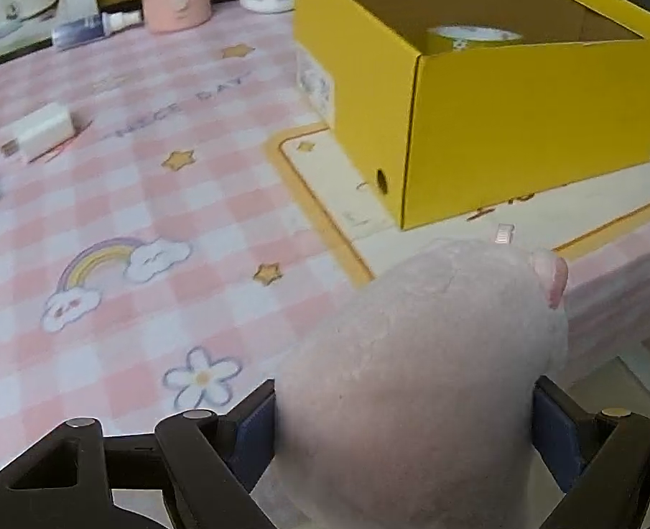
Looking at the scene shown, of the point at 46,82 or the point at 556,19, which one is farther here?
the point at 46,82

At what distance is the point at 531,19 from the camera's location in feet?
1.548

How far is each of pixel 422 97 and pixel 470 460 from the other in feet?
0.670

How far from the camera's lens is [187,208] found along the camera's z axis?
1.180 feet

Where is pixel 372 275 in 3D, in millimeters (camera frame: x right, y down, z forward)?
(27, 6, 310)

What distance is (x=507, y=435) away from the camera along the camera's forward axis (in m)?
0.116

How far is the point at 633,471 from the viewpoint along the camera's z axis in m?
0.070

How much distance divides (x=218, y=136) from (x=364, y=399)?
0.345 metres

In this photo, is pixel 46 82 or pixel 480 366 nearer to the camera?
pixel 480 366

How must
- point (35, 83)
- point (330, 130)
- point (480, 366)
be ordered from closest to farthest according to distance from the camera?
1. point (480, 366)
2. point (330, 130)
3. point (35, 83)

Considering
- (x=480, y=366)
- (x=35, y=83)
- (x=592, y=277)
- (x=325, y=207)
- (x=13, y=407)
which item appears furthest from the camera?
(x=35, y=83)

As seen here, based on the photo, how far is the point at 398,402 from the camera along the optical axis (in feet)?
0.379

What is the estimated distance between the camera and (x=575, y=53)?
0.277 meters

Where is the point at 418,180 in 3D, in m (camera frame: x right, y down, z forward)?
(0.054, -0.050, 0.310)

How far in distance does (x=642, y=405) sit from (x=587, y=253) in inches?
37.12

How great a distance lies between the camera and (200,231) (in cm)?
34.3

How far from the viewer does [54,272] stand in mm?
322

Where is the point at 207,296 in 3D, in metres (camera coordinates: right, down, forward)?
(-0.068, 0.018, 0.304)

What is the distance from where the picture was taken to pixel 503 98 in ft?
0.939

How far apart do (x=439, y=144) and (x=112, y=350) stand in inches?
8.52

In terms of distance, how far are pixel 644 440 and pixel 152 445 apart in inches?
3.52

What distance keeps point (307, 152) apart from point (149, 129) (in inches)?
5.73

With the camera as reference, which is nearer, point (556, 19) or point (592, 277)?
point (592, 277)
